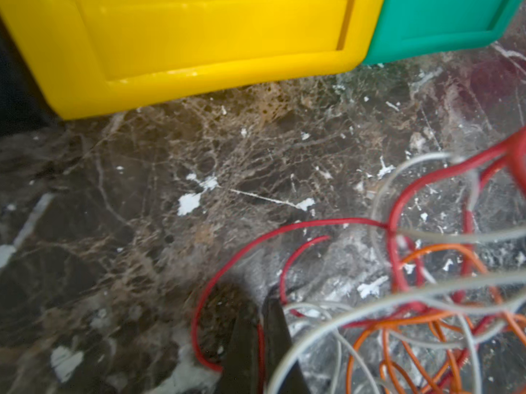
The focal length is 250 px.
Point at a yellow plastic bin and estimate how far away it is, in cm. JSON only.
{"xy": [132, 32], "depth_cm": 6.7}
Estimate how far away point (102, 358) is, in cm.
8.5
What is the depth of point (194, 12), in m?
0.073
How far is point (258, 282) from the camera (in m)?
0.108
